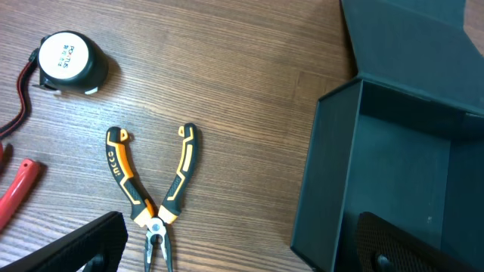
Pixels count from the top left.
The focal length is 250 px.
How much further along its pointing direction must the tool tip go to reach the level of the red pliers @ (19, 187), in millimeters? A rough figure will do.
Approximately 110 millimetres

How far forward must the end effector still travel before its fingertips come level with the orange-and-black pliers @ (144, 216), in millimeters? A rough figure will do.
Approximately 108 millimetres

In which lateral direction, left or right, does the orange-and-black pliers @ (144, 216) sit relative to the gripper?
Left

So is the red pliers @ (19, 187) left of the fingers, or right of them?
Left

